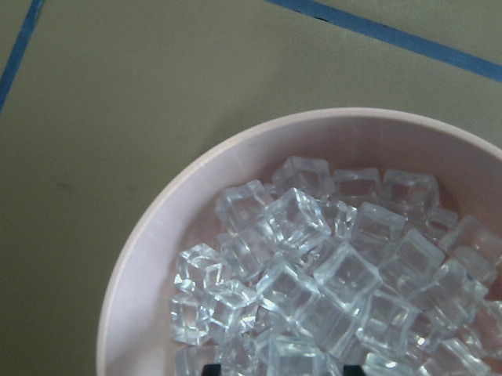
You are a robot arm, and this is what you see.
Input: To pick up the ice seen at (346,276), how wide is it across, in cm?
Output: About 2.6 centimetres.
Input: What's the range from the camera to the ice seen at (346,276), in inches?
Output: About 7.0 inches.
